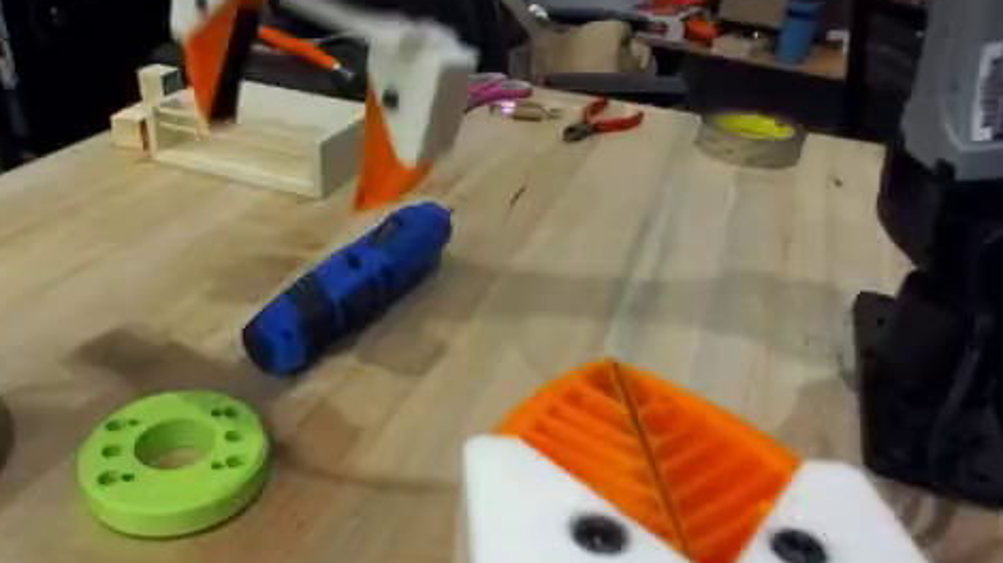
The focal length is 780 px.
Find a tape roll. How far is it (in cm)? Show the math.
Position in the image: (754, 139)
Edges: (701, 127), (798, 151)
Size in the image = sqrt((798 - 701)**2 + (151 - 127)**2) = 100 px
True size ~ 9.9 cm
Depth = focal length * true size / size in the image = 780 * 9.9 / 100 = 77.2 cm
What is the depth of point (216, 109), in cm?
42.6
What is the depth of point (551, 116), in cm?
89.1
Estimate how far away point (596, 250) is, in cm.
61.7
